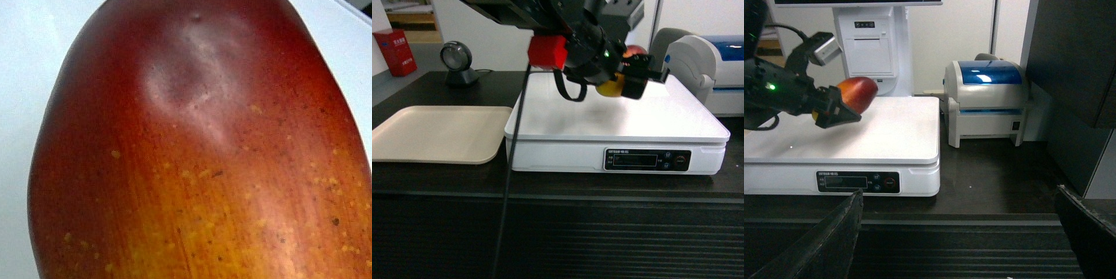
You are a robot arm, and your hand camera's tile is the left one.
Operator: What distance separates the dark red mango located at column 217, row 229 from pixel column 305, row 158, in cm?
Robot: Roughly 2 cm in a straight line.
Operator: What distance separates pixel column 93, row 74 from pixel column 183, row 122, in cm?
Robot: Roughly 2 cm in a straight line.
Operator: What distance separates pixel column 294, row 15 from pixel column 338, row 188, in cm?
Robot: Roughly 4 cm in a straight line.
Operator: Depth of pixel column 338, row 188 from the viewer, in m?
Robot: Its depth is about 0.06 m.
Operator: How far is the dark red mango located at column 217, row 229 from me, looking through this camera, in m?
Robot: It's 0.06 m away.
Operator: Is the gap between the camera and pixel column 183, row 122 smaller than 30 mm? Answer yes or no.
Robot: no
